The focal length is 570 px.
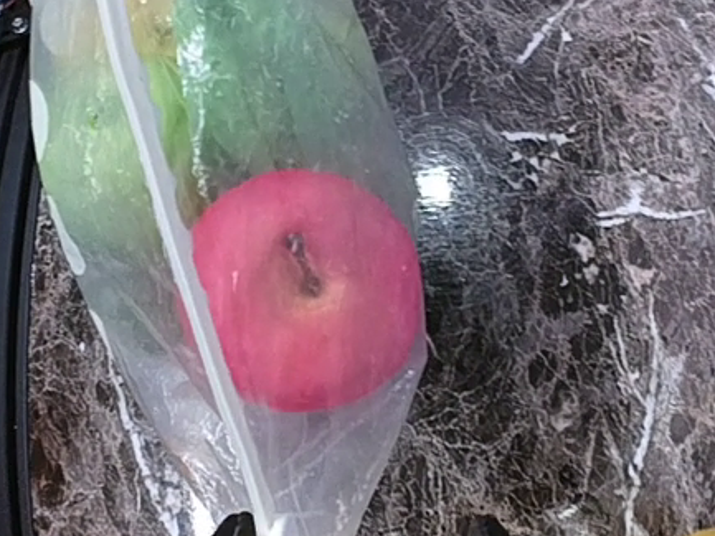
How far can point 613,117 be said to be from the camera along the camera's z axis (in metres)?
0.31

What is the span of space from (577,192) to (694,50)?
14.9 centimetres

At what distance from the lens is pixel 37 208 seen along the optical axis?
0.33 meters

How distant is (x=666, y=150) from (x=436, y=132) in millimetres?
140

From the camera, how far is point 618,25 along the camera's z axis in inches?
12.83

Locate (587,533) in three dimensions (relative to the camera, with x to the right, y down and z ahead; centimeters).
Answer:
(11.5, 13.4, 24.6)

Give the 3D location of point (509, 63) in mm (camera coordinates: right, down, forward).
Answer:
(94, -126, 324)

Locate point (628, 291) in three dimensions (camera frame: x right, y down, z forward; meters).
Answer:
(0.144, 0.013, 0.278)

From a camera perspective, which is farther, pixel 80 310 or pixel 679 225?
pixel 80 310

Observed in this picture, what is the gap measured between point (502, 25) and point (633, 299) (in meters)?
0.19

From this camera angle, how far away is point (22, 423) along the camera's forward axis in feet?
0.96

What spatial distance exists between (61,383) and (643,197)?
353 millimetres

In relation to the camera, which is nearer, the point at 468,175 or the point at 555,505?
the point at 555,505

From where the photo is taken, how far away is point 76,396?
0.29m

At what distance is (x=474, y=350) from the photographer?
11.01 inches

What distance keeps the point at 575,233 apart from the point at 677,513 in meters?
0.16

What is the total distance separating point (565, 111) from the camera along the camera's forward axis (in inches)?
12.26

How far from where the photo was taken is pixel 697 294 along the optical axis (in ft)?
0.90

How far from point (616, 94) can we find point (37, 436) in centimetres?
40.6

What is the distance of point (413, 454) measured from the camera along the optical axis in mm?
267
